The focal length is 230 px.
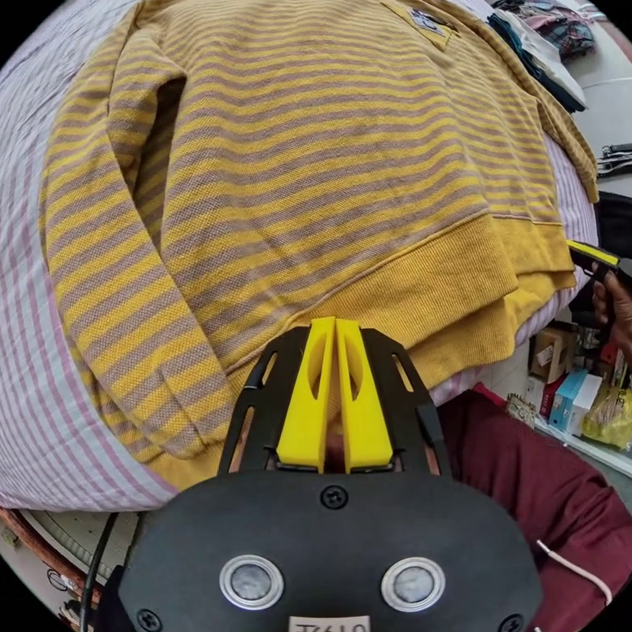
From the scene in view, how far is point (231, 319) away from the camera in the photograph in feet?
0.42

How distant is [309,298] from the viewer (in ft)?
0.48

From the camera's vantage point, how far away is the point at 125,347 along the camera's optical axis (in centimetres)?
9.1

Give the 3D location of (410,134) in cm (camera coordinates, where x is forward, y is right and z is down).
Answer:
(14.6, 7.7, -15.2)

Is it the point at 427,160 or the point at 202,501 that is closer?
the point at 202,501

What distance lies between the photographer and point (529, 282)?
19.0 centimetres

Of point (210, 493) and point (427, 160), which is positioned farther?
point (427, 160)

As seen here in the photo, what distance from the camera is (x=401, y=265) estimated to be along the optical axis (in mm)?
156

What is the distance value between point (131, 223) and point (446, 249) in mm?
206

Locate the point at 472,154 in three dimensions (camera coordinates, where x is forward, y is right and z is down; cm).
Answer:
(16.4, 15.6, -16.5)

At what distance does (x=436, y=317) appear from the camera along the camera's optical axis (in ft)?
0.52

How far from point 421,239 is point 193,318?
6.28 inches

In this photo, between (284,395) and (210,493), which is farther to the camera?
(284,395)

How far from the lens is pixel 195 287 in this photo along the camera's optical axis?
115 millimetres

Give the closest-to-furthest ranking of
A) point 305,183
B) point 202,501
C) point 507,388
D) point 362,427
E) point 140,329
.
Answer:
point 202,501 → point 362,427 → point 140,329 → point 305,183 → point 507,388

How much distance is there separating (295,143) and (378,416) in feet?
0.55

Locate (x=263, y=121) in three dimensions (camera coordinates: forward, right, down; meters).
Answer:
(0.123, -0.038, -0.134)

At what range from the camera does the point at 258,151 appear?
0.415ft

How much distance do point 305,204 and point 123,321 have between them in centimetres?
12.7

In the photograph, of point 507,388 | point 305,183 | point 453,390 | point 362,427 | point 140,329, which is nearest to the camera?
point 362,427

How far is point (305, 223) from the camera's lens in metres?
0.14

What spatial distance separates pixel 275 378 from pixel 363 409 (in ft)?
0.12

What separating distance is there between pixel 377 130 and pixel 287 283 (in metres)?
0.14
